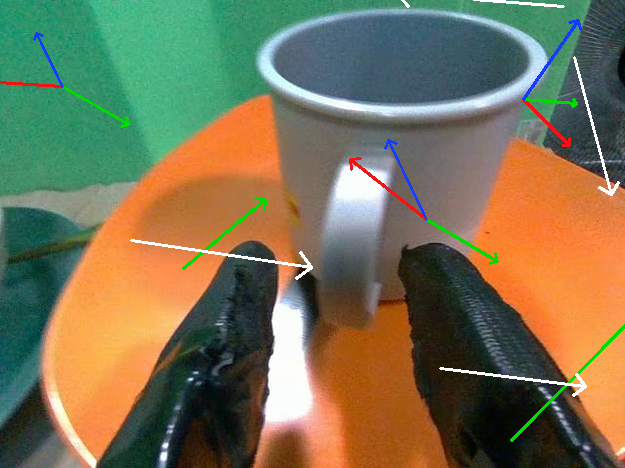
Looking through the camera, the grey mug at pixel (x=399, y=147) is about ten centimetres away.
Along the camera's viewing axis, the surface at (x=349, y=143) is ten centimetres out.
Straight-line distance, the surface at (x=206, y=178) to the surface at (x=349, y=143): eleven centimetres.
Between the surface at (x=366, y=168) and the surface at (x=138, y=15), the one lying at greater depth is the surface at (x=138, y=15).
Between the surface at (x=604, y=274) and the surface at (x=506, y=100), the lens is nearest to the surface at (x=506, y=100).
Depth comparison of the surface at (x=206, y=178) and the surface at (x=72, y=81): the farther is the surface at (x=72, y=81).
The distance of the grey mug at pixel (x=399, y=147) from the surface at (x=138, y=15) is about twenty-one centimetres.
